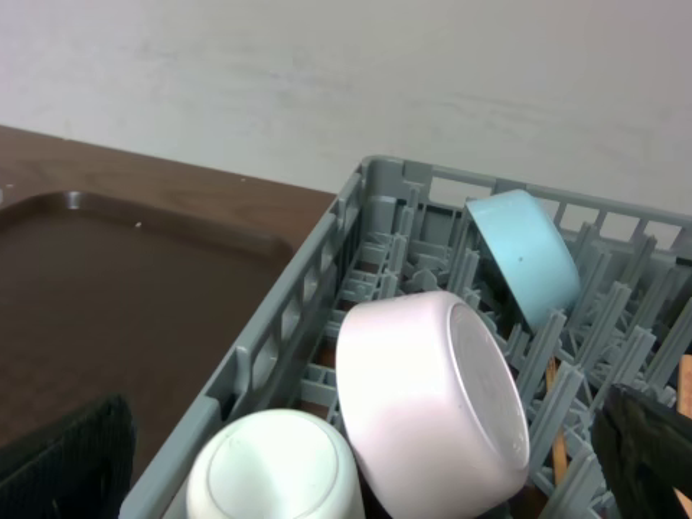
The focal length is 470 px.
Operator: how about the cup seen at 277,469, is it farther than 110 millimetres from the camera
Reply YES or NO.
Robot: YES.
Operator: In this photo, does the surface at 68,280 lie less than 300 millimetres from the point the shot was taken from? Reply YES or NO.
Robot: NO.
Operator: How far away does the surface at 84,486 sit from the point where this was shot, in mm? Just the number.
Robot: 79
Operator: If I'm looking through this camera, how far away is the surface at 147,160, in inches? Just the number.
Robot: 25.5
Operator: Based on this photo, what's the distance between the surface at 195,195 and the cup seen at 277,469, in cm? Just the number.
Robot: 46.5
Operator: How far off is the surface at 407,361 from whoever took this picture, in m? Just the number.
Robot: 0.201
